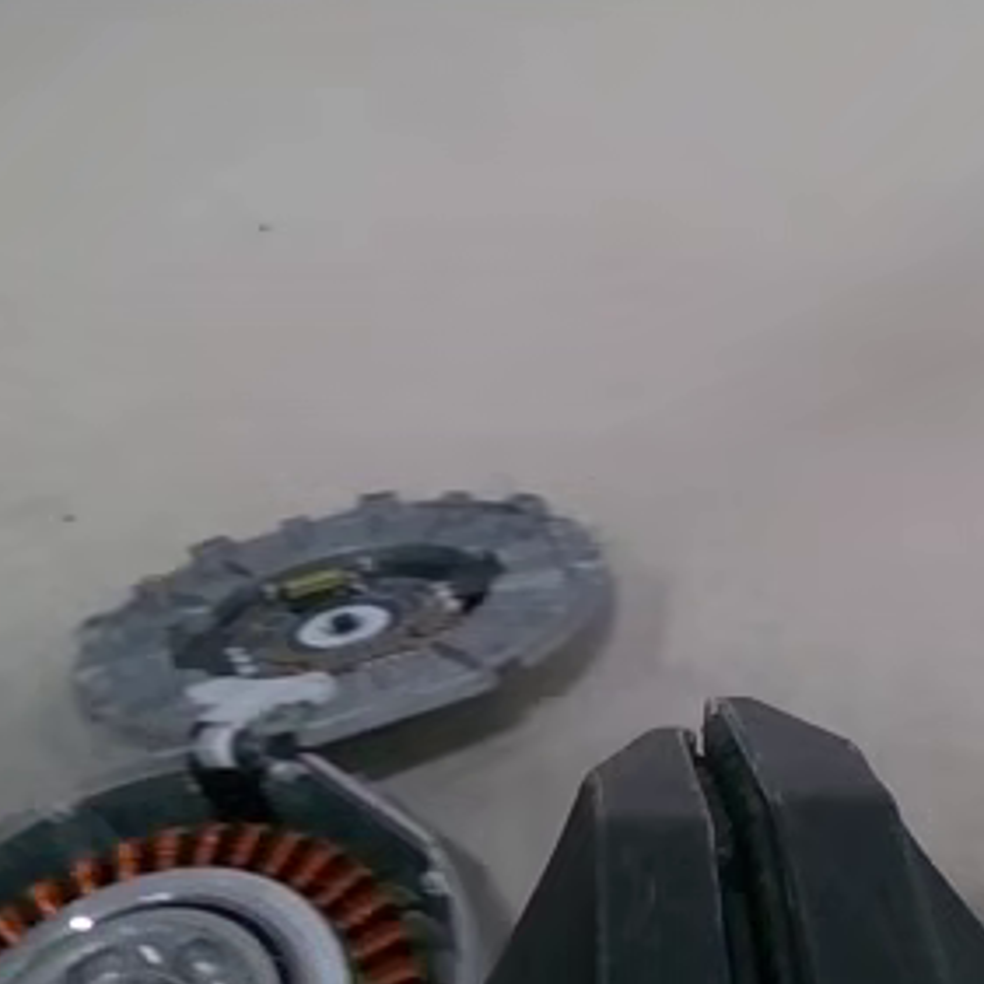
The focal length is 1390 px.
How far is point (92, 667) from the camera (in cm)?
22.6
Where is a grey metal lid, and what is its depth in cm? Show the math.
Pixel: (358, 621)
Edges: (78, 697), (596, 548)
Span in the image = √((596 - 78)² + (697 - 548)²) = 539 px
Actual span ≈ 8.7 cm
Distance = focal length · actual span / span in the image = 1390 · 8.7 / 539 = 22.4 cm
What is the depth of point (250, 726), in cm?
19.7
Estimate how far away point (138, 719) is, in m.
0.208
